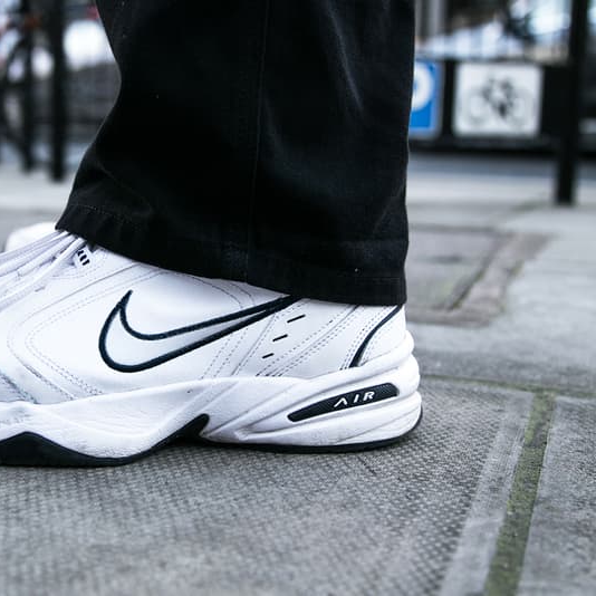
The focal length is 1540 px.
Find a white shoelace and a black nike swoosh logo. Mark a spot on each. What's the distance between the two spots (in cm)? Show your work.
White shoelace: at (1, 288), depth ≈ 80.6 cm
Black nike swoosh logo: at (182, 330), depth ≈ 79.4 cm
Offset across the image ≈ 9.7 cm
Depth offset = 80.6 − 79.4 = 1.2 cm
Total distance = √(offset across the image² + depth offset²) = √(9.7² + 1.2²) = 9.8 cm
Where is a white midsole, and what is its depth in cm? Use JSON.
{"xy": [155, 411], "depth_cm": 79.3}
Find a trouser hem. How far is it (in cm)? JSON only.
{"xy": [228, 260], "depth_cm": 78.0}
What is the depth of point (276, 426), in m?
0.806
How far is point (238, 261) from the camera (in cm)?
78.1
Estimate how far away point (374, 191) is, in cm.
79.5
